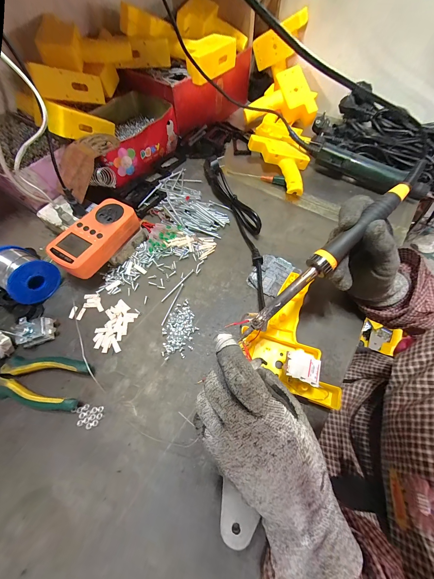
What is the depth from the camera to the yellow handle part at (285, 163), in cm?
45.1
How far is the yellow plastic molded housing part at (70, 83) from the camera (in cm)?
39.3
